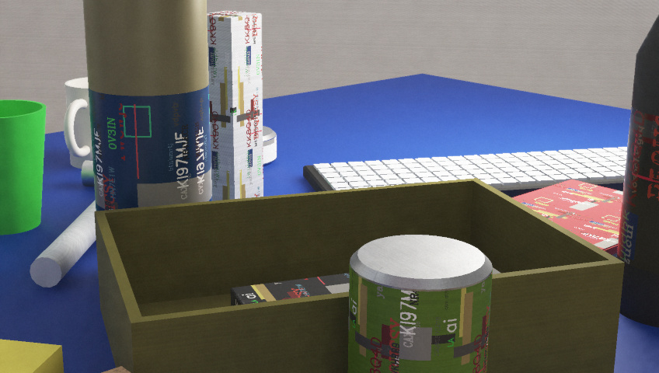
Tell me if the spot at (313,137) is farther away than the box at (235,104).
A. No B. Yes
B. Yes
Depth check: which is nearer the camera, the spot at (127,316) or the spot at (237,153)?
A. the spot at (127,316) B. the spot at (237,153)
A. the spot at (127,316)
Is the spot at (461,236) at less than 0.32 meters from the camera?
A. Yes B. No
B. No
Range to the spot at (612,299)?
A. 0.396 meters B. 1.389 meters C. 0.914 meters D. 0.601 meters
D. 0.601 meters
What's the distance from my viewpoint to the spot at (475,347)?
A. 1.012 meters B. 0.491 meters C. 0.239 meters
B. 0.491 meters
Find the depth of the spot at (130,97).
A. 0.680 meters B. 1.463 meters C. 3.150 meters D. 0.316 meters
A. 0.680 meters
